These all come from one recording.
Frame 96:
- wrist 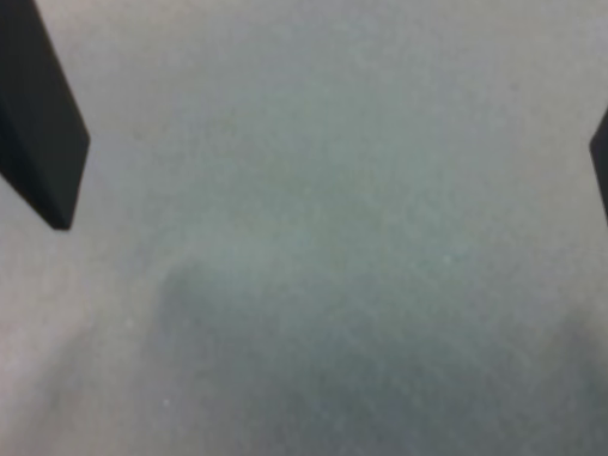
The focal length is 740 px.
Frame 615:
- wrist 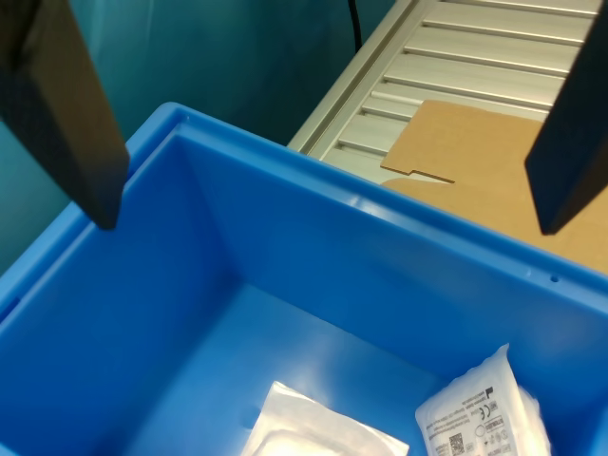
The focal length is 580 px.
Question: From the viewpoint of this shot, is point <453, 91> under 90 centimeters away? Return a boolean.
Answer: true

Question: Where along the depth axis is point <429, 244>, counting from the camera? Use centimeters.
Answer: 22.0

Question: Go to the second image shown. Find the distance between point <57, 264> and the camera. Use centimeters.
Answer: 23.4

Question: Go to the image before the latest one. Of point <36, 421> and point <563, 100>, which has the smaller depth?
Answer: point <36, 421>

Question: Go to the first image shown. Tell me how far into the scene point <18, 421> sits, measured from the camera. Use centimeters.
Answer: 12.0

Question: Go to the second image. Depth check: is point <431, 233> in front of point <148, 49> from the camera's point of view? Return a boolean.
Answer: true

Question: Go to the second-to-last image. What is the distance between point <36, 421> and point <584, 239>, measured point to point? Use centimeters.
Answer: 10.3

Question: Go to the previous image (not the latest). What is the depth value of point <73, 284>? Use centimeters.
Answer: 13.8

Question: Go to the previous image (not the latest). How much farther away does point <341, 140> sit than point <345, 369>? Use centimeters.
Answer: 3.7

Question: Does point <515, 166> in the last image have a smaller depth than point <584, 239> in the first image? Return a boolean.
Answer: false

